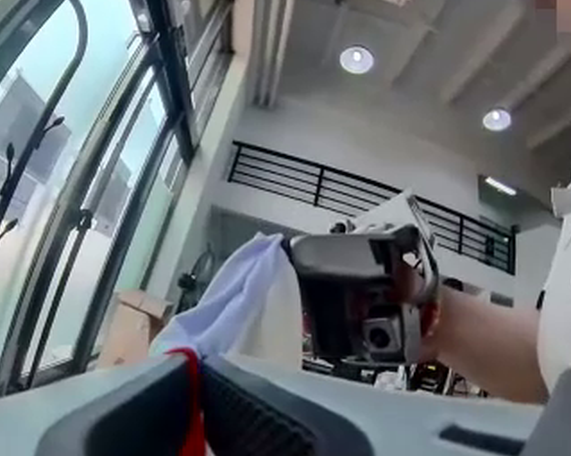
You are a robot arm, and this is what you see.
### Along the viewing direction, how far away is the point at (x=181, y=176)? (in meters) No need to be exact. Return JSON.
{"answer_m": 2.9}

### Find the distance between the point at (x=11, y=101) and the point at (x=181, y=176). (in meters) No need to be exact. Return JSON.
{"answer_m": 2.4}

### Which is at a greater distance from the camera, the point at (x=76, y=260) or the point at (x=90, y=328)? Return JSON.
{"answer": "point at (x=90, y=328)"}

### Out of the point at (x=11, y=101) and the point at (x=24, y=270), which one is the farther away? Return JSON.
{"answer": "point at (x=24, y=270)"}

### Q: distance between the point at (x=301, y=65) and the point at (x=76, y=260)? (in meters) No need to be exact. Return JSON.
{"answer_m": 5.5}

